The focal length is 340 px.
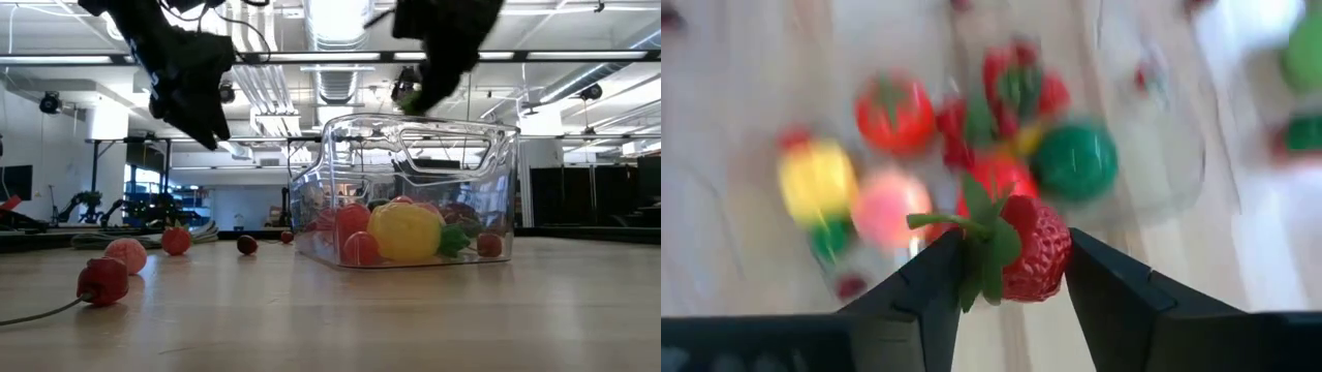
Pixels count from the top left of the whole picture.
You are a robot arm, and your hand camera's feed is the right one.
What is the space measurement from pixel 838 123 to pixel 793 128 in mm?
36

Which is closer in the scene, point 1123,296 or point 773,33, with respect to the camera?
point 1123,296

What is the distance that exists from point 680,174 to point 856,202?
15.7 cm

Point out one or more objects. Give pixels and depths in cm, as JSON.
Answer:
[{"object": "red toy strawberry", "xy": [1025, 248], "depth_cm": 8.9}]

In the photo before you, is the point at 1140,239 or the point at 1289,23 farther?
the point at 1289,23

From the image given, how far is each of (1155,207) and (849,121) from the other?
25.6 centimetres

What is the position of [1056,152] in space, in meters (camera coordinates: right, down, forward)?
(0.043, -0.021, 0.219)

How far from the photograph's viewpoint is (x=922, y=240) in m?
0.23

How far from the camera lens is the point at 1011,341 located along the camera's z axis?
0.823 feet

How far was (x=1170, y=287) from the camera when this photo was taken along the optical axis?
6.7 cm

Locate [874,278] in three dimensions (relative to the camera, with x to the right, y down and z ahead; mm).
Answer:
(-87, 71, 254)

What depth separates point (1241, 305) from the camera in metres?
0.26

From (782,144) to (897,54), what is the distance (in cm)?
11.8

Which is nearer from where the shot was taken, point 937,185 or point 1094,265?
point 1094,265

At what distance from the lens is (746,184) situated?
0.853 feet

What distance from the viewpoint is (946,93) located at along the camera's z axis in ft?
0.91

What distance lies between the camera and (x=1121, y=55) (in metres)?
0.29

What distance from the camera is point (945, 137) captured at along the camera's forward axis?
9.86 inches
